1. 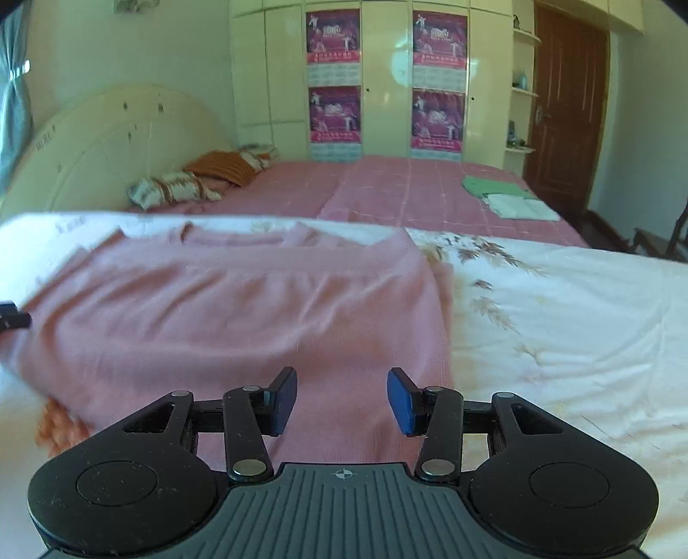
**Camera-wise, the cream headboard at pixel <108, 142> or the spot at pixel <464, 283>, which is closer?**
The spot at pixel <464, 283>.

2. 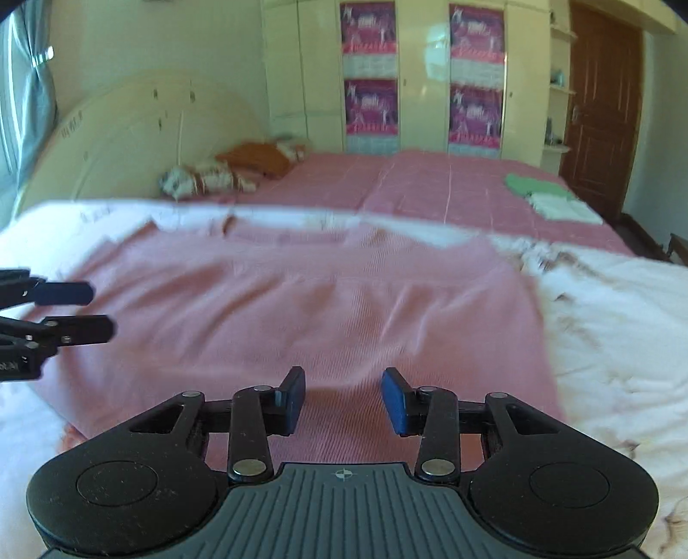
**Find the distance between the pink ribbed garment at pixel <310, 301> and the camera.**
0.25 m.

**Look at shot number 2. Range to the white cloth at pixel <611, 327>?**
0.20 m.

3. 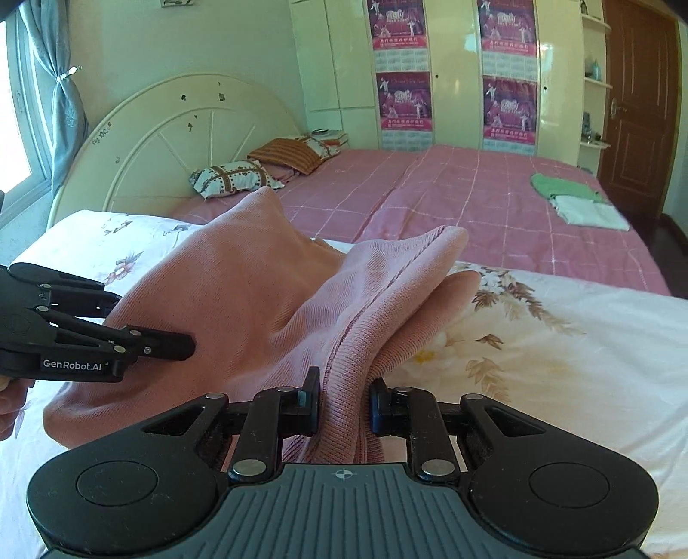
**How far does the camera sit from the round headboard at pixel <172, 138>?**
1.20 m.

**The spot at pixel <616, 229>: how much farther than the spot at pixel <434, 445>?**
0.72 m.

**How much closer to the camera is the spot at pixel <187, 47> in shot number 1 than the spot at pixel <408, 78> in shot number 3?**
0.47 m.

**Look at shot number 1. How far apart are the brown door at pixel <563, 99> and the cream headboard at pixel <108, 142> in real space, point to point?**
3.25 m.

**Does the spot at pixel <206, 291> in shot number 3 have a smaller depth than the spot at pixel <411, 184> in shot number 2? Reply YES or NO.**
YES.

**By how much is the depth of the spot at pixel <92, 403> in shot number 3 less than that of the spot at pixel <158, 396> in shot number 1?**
0.05 m.

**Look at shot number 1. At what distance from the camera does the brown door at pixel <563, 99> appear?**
1.90 m.

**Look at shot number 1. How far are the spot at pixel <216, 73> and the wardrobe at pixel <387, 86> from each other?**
1.20 m.

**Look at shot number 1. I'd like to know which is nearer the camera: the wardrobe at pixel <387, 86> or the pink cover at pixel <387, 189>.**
The pink cover.

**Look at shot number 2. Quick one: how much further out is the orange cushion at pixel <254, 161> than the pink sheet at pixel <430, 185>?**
0.31 m.

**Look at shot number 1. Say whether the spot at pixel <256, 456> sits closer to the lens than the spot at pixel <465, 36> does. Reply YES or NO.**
YES.

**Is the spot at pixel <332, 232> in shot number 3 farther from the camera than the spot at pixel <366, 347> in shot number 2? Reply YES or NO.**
YES.

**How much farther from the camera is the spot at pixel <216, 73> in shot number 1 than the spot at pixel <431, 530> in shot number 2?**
1.66 m.

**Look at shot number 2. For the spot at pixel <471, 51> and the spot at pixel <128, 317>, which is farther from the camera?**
The spot at pixel <471, 51>.

